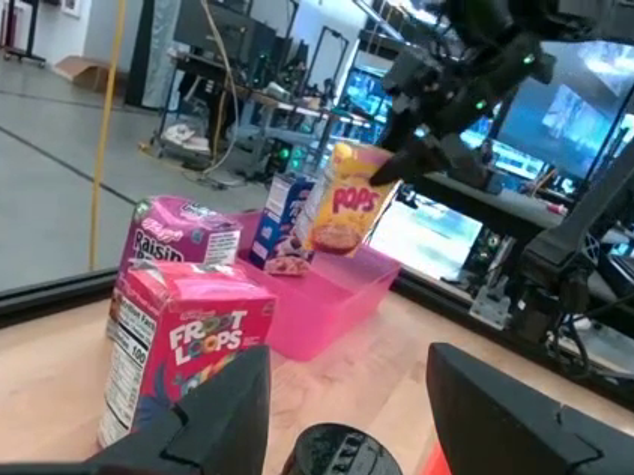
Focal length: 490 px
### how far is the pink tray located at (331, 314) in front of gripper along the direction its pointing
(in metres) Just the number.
0.299

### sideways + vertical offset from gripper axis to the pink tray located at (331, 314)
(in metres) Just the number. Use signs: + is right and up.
0.017, -0.125

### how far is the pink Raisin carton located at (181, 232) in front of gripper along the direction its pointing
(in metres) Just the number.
0.230

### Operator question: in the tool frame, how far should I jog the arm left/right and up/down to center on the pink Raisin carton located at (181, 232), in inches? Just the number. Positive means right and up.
-3.7, -1.2

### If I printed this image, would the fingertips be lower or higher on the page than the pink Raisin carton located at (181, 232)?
lower

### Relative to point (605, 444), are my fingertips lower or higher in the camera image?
higher

